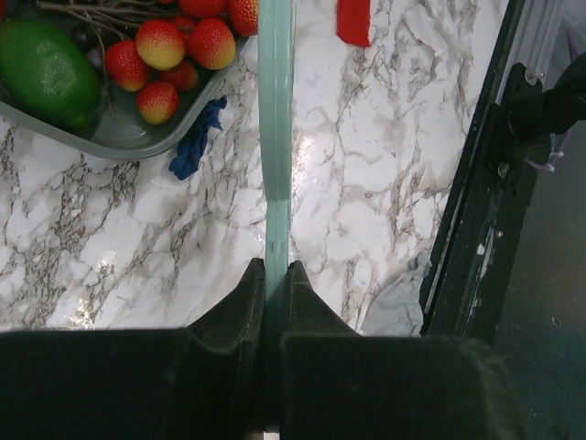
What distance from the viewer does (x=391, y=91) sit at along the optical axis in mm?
474

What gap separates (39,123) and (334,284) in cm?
31.9

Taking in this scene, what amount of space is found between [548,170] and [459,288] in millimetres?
273

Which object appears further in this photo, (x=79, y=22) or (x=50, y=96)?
(x=79, y=22)

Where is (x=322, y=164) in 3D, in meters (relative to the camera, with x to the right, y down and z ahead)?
(0.032, -0.071, 0.425)

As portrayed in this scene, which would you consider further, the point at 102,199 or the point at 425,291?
the point at 425,291

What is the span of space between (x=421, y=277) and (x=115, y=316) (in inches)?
14.16

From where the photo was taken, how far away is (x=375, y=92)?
1.519 feet

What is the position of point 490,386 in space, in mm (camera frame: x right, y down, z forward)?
(19, 16, 34)

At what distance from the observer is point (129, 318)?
0.331 meters

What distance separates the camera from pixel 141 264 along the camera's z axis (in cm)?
33.7

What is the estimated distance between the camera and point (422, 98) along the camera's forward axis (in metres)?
0.496

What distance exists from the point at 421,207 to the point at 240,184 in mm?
251

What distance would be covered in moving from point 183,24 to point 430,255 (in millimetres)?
396

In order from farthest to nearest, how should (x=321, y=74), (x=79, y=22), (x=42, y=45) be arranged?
(x=321, y=74)
(x=79, y=22)
(x=42, y=45)

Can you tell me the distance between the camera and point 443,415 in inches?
1.30

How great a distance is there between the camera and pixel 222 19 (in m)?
0.298

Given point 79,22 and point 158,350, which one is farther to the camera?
point 79,22

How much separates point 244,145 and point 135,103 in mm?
112

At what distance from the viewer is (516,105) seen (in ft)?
1.798

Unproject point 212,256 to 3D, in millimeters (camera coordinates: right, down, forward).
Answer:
(-84, 32, 366)

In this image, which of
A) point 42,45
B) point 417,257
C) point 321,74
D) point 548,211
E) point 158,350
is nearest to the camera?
point 158,350

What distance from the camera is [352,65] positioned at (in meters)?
0.451
